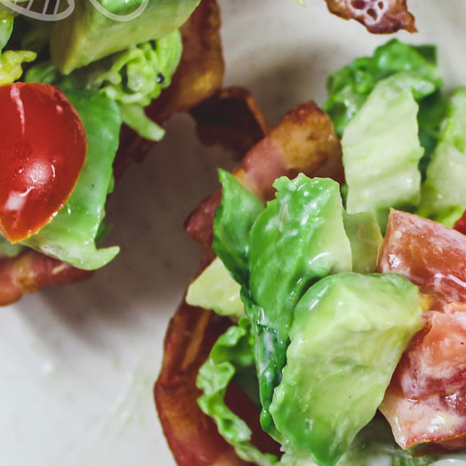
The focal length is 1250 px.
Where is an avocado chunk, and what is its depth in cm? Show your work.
Pixel: (343, 358)
Edge pixels: (301, 447), (384, 273)
Apparent size = √((384 − 301)² + (447 − 273)²) = 193 px
Real size ≈ 3.0 cm
Distance from the camera = focal length × real size ÷ apparent size = 1250 × 3.0 ÷ 193 = 19.4 cm
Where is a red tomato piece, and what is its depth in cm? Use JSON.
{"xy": [458, 306], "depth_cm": 19.6}
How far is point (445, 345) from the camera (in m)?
0.194
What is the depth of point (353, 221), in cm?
20.7
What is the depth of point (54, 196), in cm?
20.9
